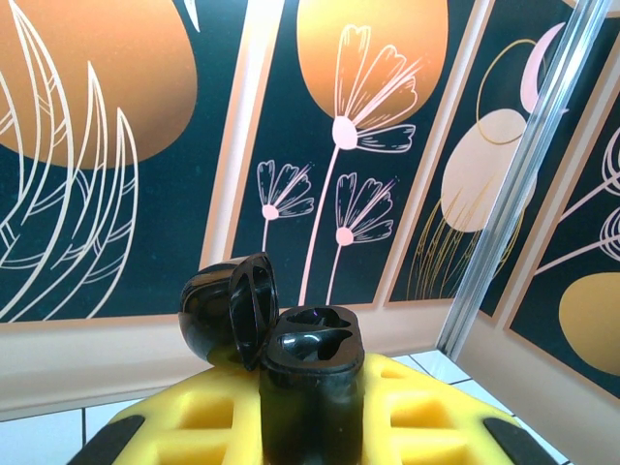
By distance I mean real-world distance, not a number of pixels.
The distance from the spot at x=408, y=351 to the spot at x=377, y=199 is 389 mm.
Between the spot at x=408, y=351 and the spot at x=377, y=199, the one that lies farther from the camera is the spot at x=408, y=351.
The distance between the lens and the spot at x=534, y=128 is 762 mm.
